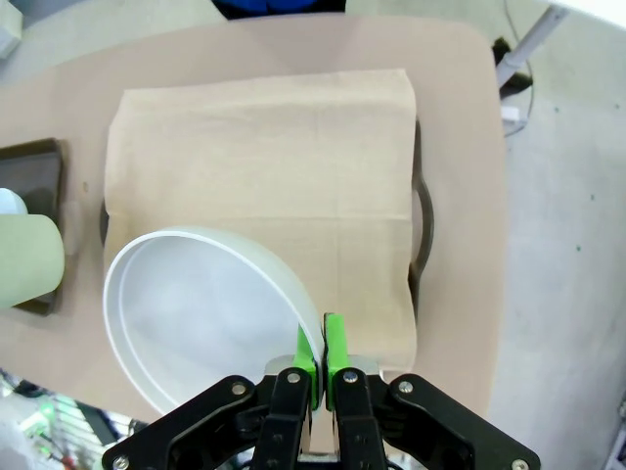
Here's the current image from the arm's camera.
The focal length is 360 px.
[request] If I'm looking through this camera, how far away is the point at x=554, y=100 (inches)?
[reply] roughly 45.9 in
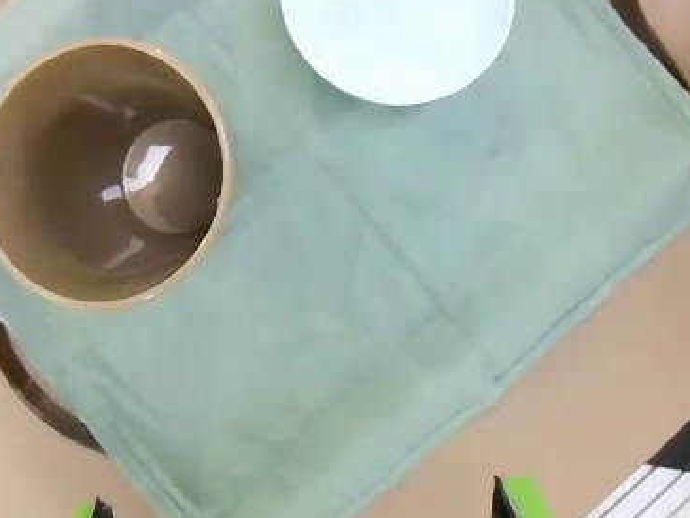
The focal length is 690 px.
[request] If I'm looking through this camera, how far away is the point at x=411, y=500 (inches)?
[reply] roughly 16.0 in
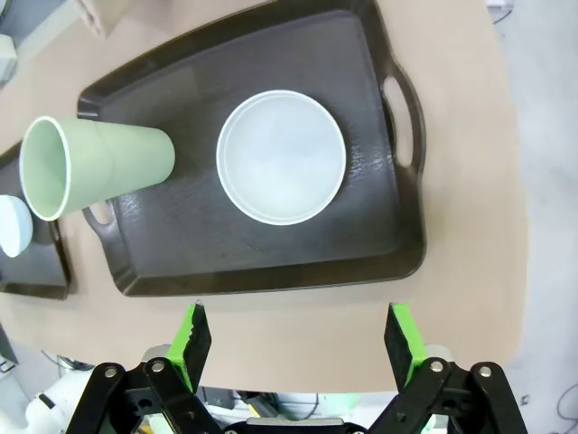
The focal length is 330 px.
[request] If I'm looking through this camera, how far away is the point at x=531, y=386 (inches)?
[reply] roughly 42.7 in
